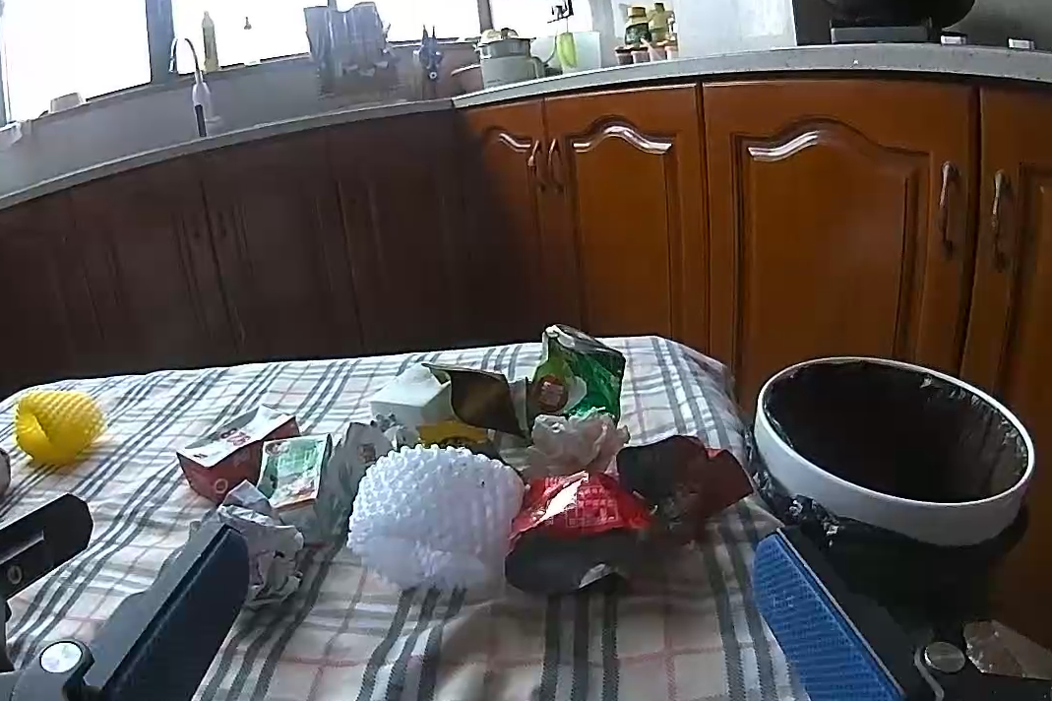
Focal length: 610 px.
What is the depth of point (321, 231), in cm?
156.4
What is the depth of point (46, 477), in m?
0.418
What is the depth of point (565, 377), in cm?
40.0
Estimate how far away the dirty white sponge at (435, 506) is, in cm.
30.7
